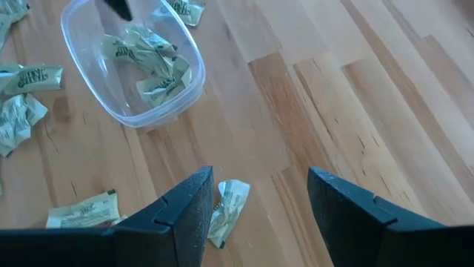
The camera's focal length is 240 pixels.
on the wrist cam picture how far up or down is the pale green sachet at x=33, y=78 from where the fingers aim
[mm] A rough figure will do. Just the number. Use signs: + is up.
23
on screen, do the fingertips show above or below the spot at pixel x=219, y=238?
above
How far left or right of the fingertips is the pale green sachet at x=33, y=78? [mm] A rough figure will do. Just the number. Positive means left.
227
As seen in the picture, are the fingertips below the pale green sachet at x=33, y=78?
yes
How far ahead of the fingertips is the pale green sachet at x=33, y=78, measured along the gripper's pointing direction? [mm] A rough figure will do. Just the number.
157
